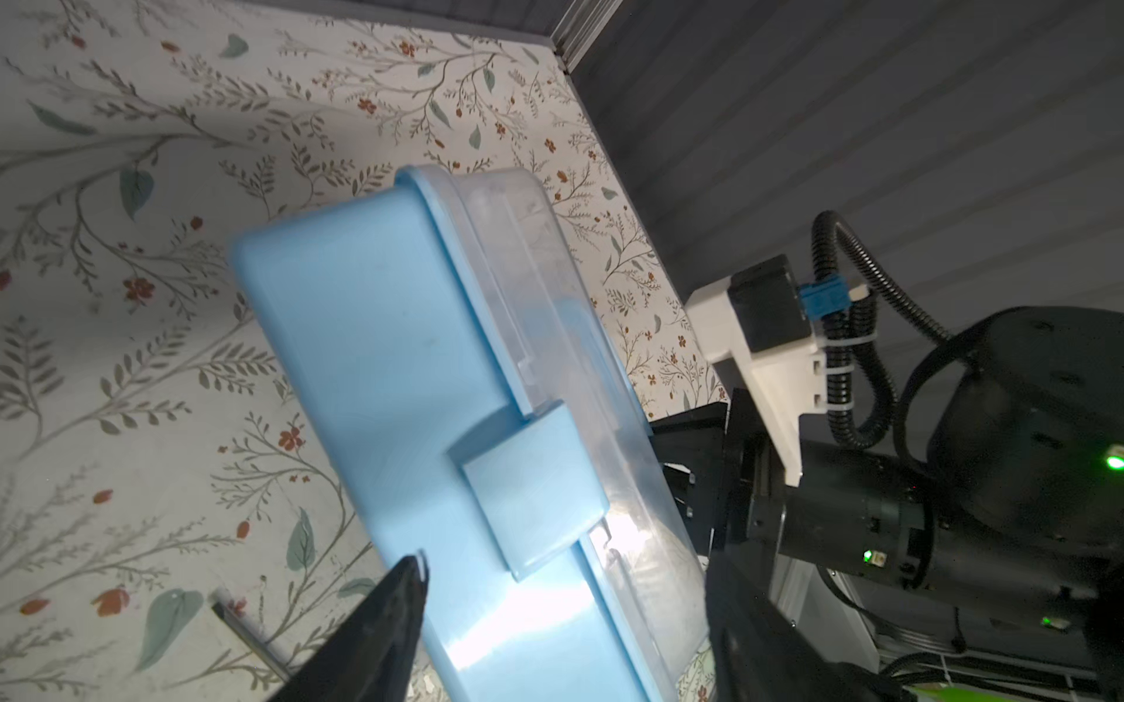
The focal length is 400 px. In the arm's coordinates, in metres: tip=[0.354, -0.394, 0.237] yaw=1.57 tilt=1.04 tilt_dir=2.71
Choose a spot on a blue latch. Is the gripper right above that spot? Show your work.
Blue latch: at (528, 492)
Where the gripper would land: (452, 569)
Offset right in the picture ≈ 0.018 m
Offset up in the picture ≈ 0.024 m
Picture right, in the arm's axes = (cos(yaw), sin(yaw)) = (cos(1.57), sin(1.57)) = (0.001, 1.000)
Picture up, in the arm's axes = (-sin(yaw), cos(yaw)) = (-1.000, 0.001)
Move = offset right × picture right + offset up × picture up = 0.018 × (0.001, 1.000) + 0.024 × (-1.000, 0.001) = (-0.024, 0.018) m
Target = tip + move = (0.354, -0.394) + (-0.024, 0.018) = (0.330, -0.376) m
Length of the move = √((-0.024)² + 0.018²) = 0.030 m
Lined up (within 0.02 m)? 0.030 ≥ 0.02, so no
